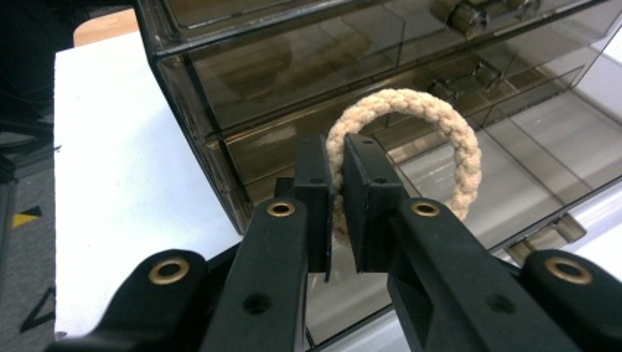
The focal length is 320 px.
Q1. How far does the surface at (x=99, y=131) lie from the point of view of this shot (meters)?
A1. The surface at (x=99, y=131) sits about 0.220 m away.

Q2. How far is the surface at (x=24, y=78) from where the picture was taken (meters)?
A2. The surface at (x=24, y=78) sits about 1.209 m away.

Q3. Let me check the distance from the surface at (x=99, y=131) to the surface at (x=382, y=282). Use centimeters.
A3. Looks like 21.1 cm.

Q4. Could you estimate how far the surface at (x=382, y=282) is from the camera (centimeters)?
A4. About 14.7 cm from the camera.

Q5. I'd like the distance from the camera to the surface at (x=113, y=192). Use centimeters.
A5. Close to 19.0 cm.

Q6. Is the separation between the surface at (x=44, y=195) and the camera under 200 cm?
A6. Yes

